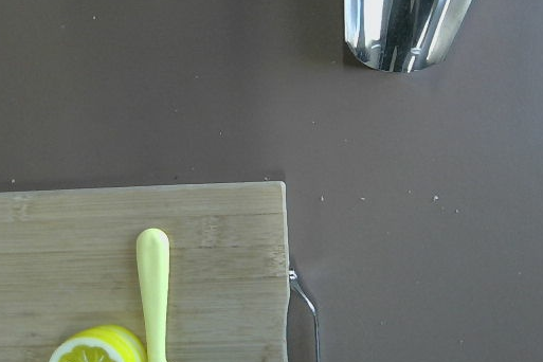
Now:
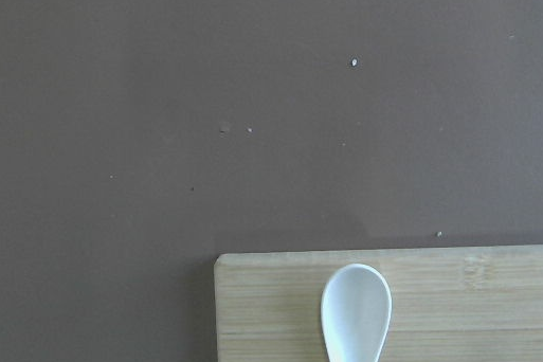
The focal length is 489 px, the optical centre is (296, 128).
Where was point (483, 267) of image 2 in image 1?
[26, 204]
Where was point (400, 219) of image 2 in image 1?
out of view
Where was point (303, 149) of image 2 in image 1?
out of view
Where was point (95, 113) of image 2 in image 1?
out of view
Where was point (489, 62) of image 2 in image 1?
[45, 46]
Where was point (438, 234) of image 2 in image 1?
[12, 181]
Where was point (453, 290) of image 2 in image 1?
[5, 222]
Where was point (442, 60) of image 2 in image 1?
[10, 45]
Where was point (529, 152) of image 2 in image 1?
[78, 117]
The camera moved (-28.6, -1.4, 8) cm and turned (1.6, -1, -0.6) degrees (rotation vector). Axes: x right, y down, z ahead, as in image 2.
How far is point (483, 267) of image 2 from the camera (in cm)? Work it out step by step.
Same point in image 1: (26, 204)
Lens distortion: small
With the camera's turn undone = (26, 204) rotated by (-1.6, 1, 0.6) degrees = (35, 214)
Shift in x = 35 - 483 = -448 px
Pixels from centre = 35 - 296 = -261 px
Depth = (focal length × move right - pixels from centre × move ahead) / shift = (489 × (-28.6) - (-261) × 8) / (-448) = (-13985.4 - (-2088)) / (-448) = -11897.4 / (-448) = 26.6 cm
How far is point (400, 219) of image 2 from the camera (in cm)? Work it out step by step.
Same point in image 1: out of view, so can't triangulate
Depth by eye ≈ 28.4 cm
